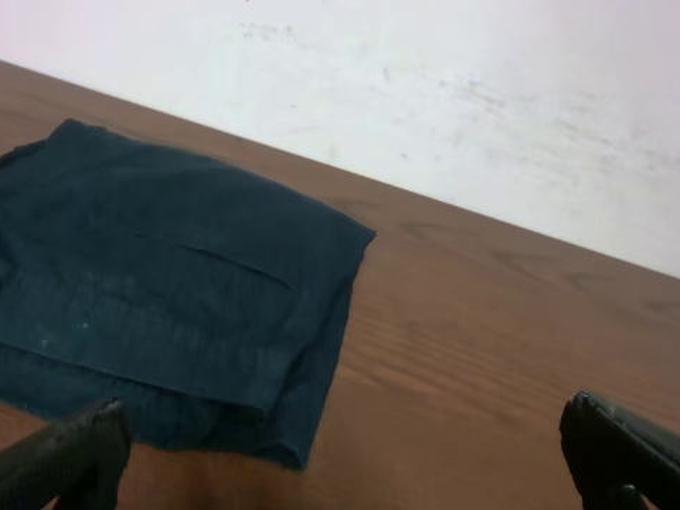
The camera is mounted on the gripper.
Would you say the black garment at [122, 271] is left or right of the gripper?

left

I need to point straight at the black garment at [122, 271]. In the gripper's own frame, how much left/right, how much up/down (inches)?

left 5.3 inches; down 2.2 inches

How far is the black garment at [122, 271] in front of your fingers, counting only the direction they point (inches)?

6.7 inches

